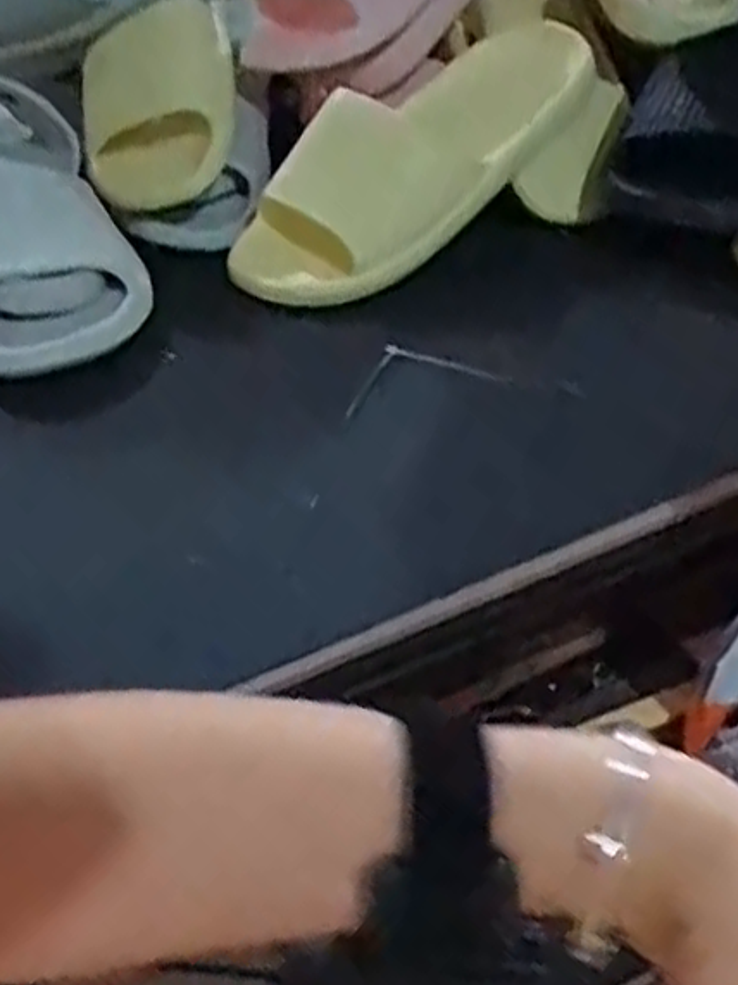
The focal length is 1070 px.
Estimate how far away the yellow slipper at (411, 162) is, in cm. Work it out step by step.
Edge pixels: (261, 300), (544, 19)
True size across the line of sight ≈ 23.8 cm
Size in the image = √((544 − 261)² + (300 − 19)²) = 399 px
Distance = focal length × true size / size in the image = 1070 × 23.8 / 399 = 63.8 cm
